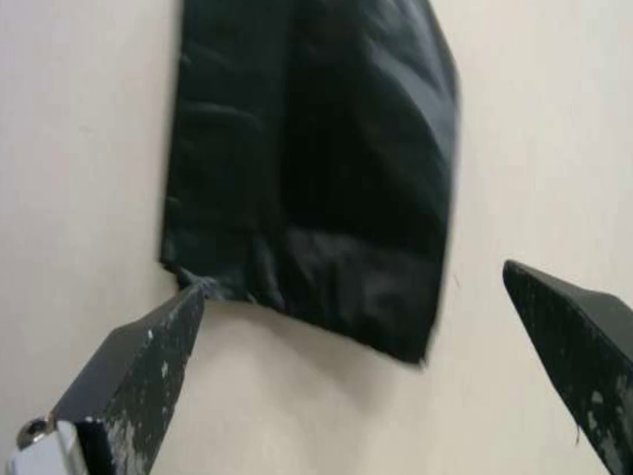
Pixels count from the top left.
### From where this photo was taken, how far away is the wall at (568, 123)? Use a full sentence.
The distance between the lens and the wall at (568, 123) is 363 mm.

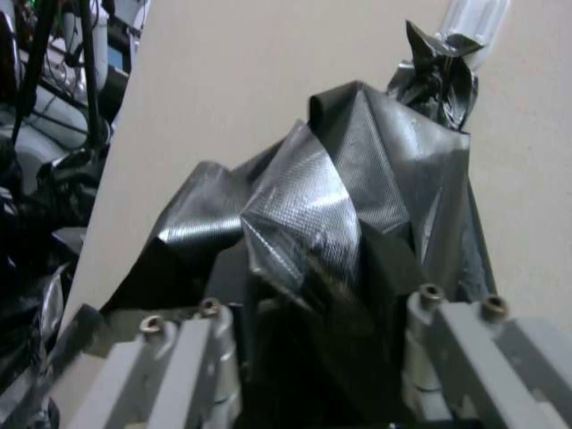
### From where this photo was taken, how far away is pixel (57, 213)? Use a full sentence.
The distance between the lens and pixel (57, 213) is 757 mm.

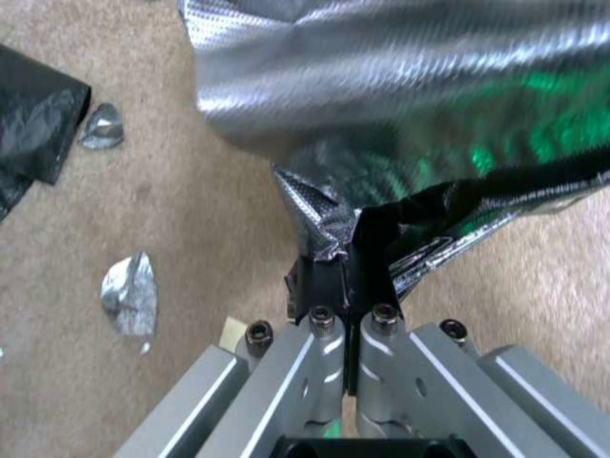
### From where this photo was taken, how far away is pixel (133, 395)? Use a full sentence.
The distance between the lens and pixel (133, 395) is 271 mm.

